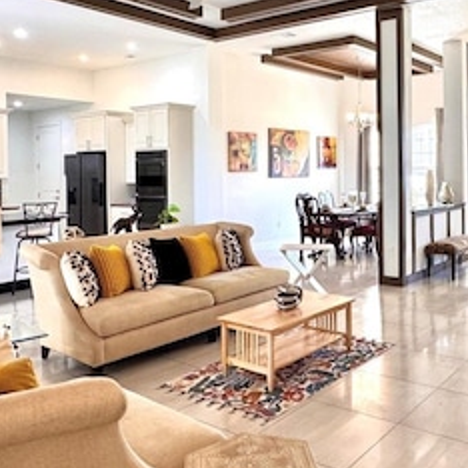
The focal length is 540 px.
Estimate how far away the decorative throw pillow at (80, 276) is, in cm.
366.4
